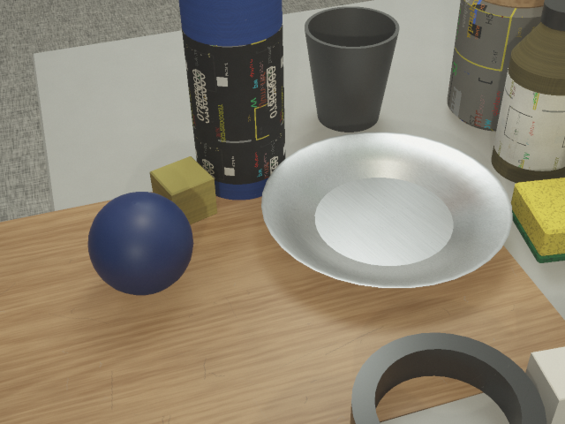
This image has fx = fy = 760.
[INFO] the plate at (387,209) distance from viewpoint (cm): 55.4
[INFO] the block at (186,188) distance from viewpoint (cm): 53.0
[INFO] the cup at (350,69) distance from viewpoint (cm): 59.6
